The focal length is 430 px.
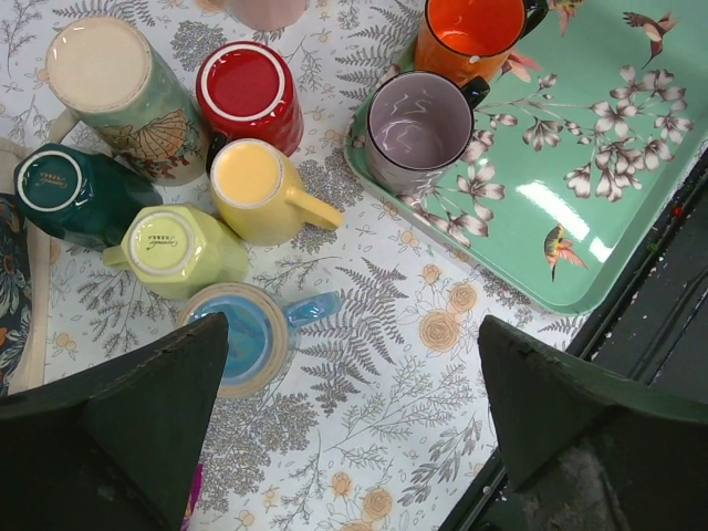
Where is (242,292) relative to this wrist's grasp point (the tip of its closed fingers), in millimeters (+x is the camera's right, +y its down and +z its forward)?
(-79, -3, 162)

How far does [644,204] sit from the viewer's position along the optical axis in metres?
0.448

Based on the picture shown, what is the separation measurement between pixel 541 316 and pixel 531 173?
14.8 cm

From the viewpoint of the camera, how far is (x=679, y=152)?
456 mm

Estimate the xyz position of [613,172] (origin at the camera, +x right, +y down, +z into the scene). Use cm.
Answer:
(27.2, -10.3, 45.0)

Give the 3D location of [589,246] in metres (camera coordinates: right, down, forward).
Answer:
(0.240, -0.024, 0.441)

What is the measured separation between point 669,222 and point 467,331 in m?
0.249

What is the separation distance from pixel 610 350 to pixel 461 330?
153 mm

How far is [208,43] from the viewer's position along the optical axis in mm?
451

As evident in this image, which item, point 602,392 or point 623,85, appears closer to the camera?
point 602,392

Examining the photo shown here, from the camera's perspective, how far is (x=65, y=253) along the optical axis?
0.421 metres

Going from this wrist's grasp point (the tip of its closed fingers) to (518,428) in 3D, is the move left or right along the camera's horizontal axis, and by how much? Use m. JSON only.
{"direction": "right", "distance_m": 0.044}

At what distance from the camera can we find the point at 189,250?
31.6 centimetres

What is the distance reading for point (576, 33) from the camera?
465mm

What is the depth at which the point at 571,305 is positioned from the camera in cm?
43.2

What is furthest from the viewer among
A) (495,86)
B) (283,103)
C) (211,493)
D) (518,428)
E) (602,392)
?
(495,86)

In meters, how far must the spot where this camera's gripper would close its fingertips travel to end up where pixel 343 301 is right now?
0.279

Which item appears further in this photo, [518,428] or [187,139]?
[187,139]

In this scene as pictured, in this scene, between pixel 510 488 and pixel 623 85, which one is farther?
pixel 623 85

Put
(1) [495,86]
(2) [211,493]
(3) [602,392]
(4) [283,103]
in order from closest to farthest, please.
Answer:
1. (3) [602,392]
2. (4) [283,103]
3. (2) [211,493]
4. (1) [495,86]

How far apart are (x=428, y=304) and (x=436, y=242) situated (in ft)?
0.208

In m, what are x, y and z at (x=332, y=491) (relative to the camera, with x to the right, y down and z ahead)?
(-0.022, 0.211, 0.407)

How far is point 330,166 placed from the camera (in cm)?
44.2

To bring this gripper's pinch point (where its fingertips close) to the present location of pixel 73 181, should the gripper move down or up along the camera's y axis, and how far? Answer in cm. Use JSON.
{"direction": "up", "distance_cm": 8.4}

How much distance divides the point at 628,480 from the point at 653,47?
564mm

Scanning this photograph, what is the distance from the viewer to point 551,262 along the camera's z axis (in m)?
0.437

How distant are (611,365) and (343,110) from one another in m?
0.378
